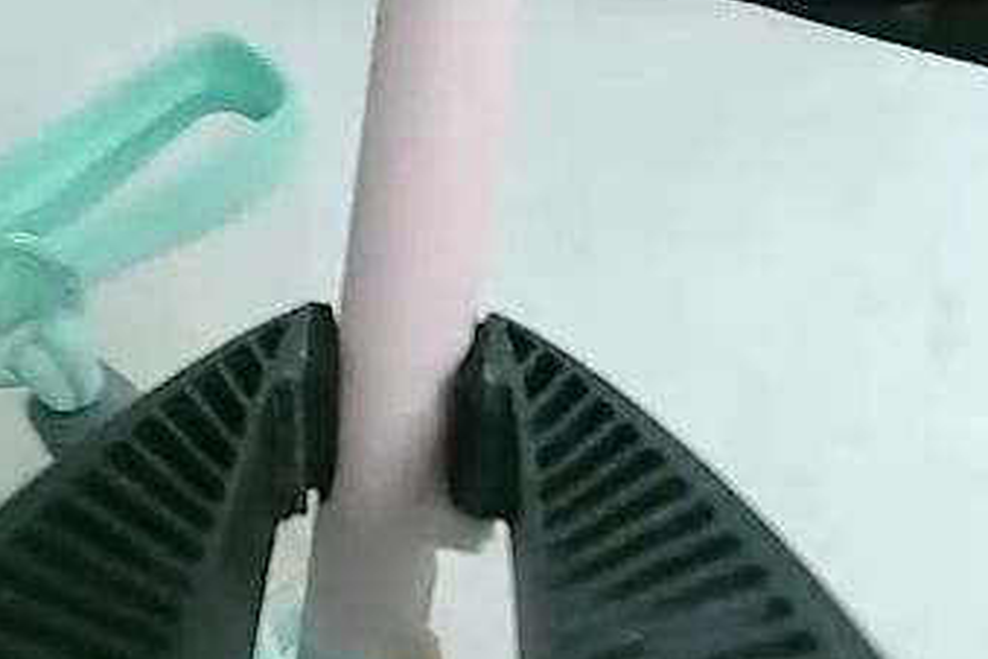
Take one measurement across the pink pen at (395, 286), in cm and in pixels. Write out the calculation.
Real size ≈ 1.4 cm
Endpoints: (345, 280), (475, 296)
Size in the image = sqrt((475 - 345)^2 + (296 - 280)^2) = 131 px
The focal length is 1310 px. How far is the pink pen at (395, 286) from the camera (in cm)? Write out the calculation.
Distance = focal length * real size / size in the image = 1310 * 1.4 / 131 = 14.0 cm
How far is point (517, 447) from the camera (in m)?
0.117
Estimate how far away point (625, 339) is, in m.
0.432
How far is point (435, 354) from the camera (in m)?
0.137
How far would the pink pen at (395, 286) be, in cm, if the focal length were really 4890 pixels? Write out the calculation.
Distance = focal length * real size / size in the image = 4890 * 1.4 / 131 = 52.3 cm
